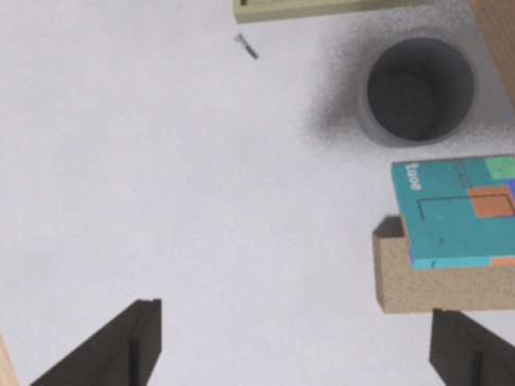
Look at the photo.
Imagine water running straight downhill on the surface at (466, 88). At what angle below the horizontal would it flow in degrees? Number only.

87

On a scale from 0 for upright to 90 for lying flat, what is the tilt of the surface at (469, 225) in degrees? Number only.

45

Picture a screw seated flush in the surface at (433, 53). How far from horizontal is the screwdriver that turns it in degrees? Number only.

3

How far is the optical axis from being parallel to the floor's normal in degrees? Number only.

6

